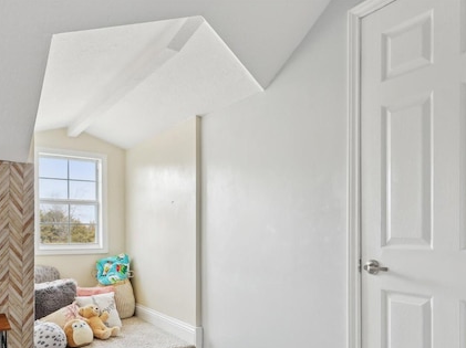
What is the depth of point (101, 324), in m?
3.190
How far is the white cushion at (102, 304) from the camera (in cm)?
335.4
